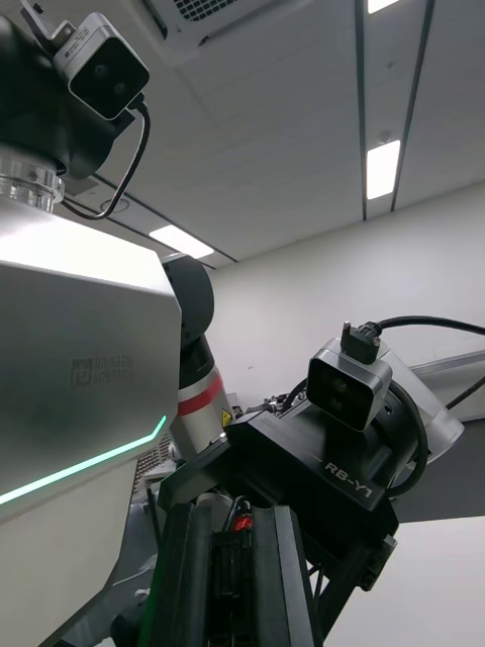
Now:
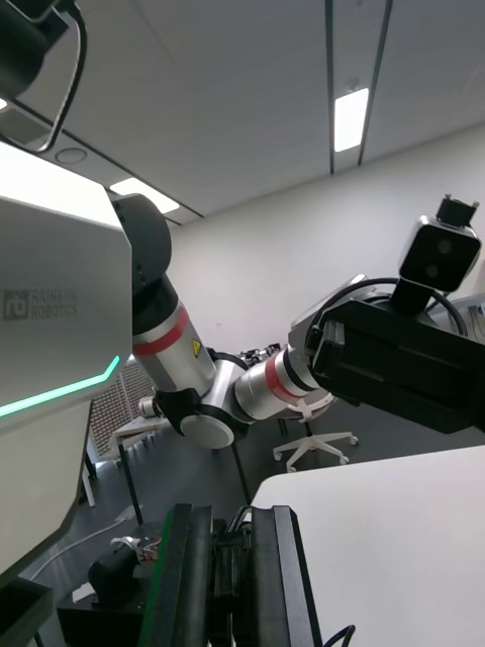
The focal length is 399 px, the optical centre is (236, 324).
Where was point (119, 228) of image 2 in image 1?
[171, 294]
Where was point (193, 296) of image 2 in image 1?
[225, 339]
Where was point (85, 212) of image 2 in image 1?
[142, 282]
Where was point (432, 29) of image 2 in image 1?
[462, 86]
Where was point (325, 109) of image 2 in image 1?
[358, 160]
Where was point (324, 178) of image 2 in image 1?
[357, 224]
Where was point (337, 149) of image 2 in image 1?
[370, 196]
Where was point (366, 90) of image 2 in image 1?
[397, 142]
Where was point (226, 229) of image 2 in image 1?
[259, 274]
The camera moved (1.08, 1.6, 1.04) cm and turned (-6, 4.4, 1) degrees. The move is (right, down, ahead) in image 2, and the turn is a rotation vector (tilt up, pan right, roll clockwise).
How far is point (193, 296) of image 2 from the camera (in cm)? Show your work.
Same point in image 1: (225, 339)
Lens distortion: small
Corrected for the turn = (225, 339) rotated by (6, -4.4, -1) degrees = (194, 298)
Shift in y = 298 − 296 = 2 px, too small to triangulate
Depth ≈ 593.0 cm
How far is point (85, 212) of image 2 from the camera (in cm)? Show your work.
Same point in image 1: (142, 282)
Lens distortion: small
Corrected for the turn = (142, 282) rotated by (6, -4.4, -1) degrees = (106, 240)
Shift in y = 240 − 212 = 28 px
Pixels from centre = 240 − 324 = -84 px
Depth = (focal length × move down − pixels from centre × move ahead) / shift = (399 × 1.6 − (-84) × 1.04) / 28 = (638.4 − (-87.36)) / 28 = 725.76 / 28 = 25.9 cm
